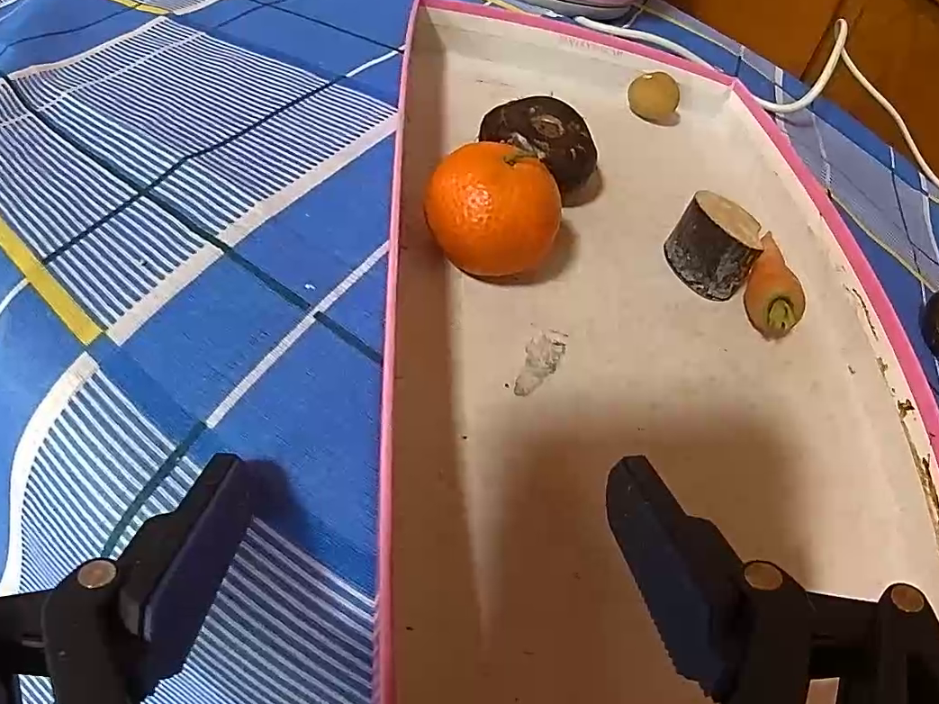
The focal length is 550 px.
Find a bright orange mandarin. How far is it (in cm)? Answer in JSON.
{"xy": [491, 209], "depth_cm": 14.5}
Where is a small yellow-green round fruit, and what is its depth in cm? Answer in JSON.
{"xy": [653, 96], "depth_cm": 24.7}
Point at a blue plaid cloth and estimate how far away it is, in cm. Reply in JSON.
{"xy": [117, 186], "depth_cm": 16.9}
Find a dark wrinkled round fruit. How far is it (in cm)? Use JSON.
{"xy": [545, 137], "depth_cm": 18.3}
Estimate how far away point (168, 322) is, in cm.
13.9
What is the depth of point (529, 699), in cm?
9.6
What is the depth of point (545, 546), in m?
0.12
